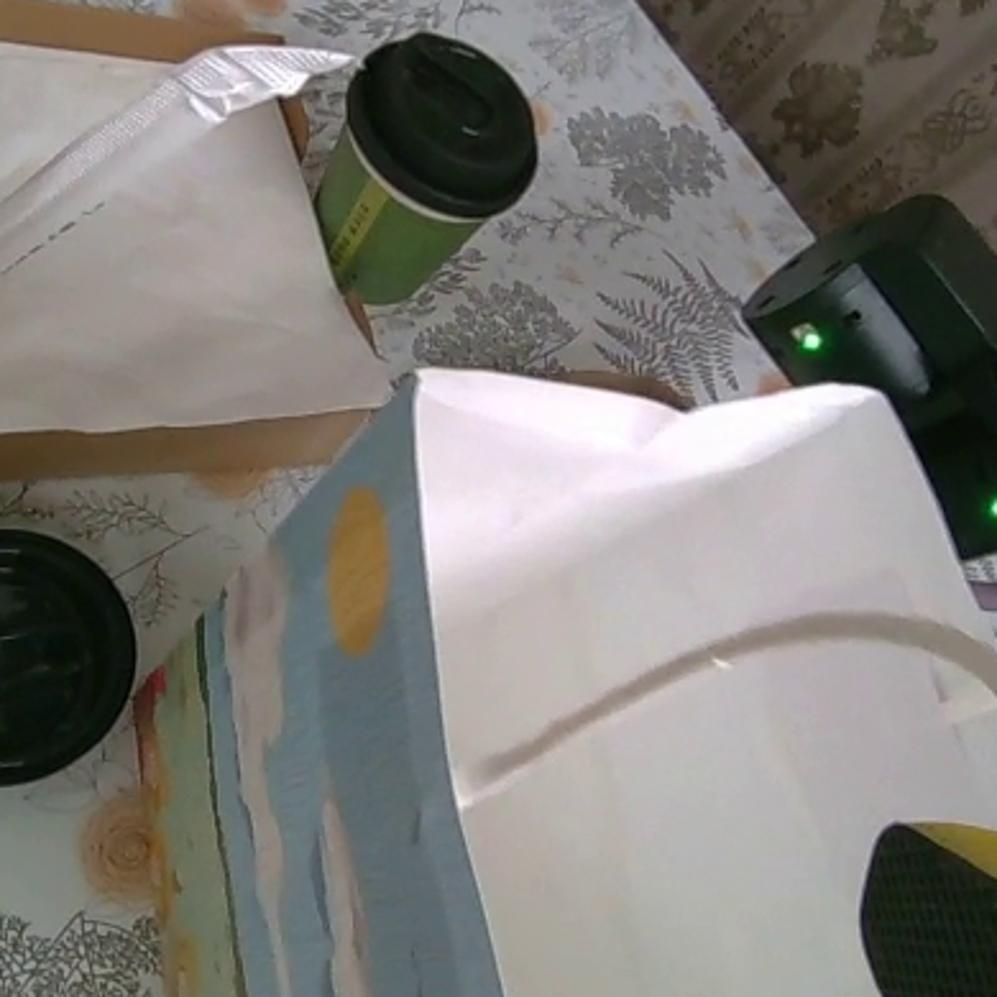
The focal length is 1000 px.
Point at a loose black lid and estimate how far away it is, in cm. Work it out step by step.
Location: (1, 653)
Opposite edges: (1, 530), (1, 786)
Apparent size = 786 - 530 = 256 px
True size ≈ 9.1 cm
Distance from the camera = focal length · true size / apparent size = 1000 · 9.1 / 256 = 35.5 cm
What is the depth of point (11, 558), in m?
0.363
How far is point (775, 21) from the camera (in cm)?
72.2
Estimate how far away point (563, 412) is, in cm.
18.1
